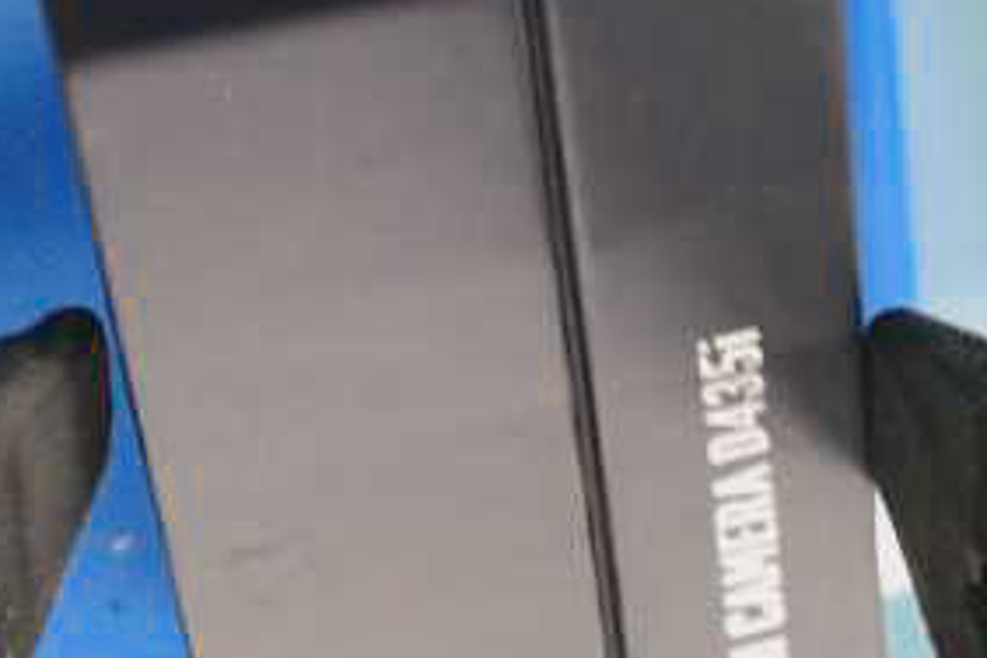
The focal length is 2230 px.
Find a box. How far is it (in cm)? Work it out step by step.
Pixel: (488, 334)
Endpoints: (106, 275), (853, 224)
Size in the image = sqrt((853 - 106)**2 + (275 - 224)**2) = 749 px
Physical size ~ 5.1 cm
Distance = focal length * physical size / size in the image = 2230 * 5.1 / 749 = 15.2 cm
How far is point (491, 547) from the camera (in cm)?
16.2
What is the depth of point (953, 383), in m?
0.14
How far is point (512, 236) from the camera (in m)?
0.15
